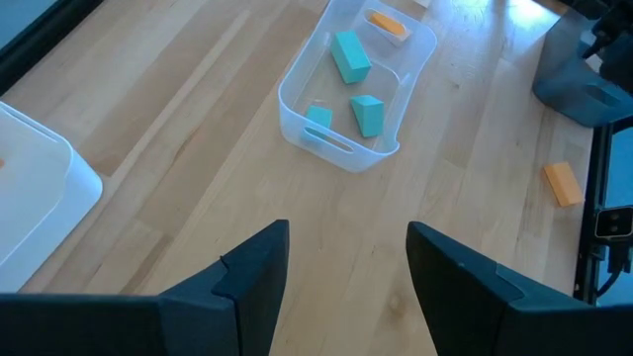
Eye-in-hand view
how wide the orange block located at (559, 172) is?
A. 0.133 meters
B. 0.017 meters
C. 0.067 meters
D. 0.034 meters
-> D. 0.034 meters
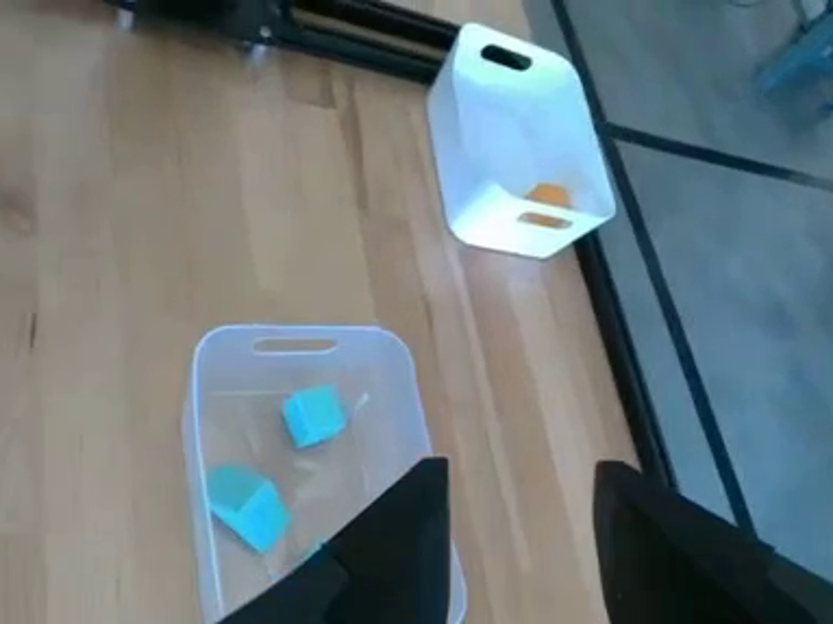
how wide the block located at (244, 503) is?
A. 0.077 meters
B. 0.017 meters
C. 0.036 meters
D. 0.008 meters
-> C. 0.036 meters
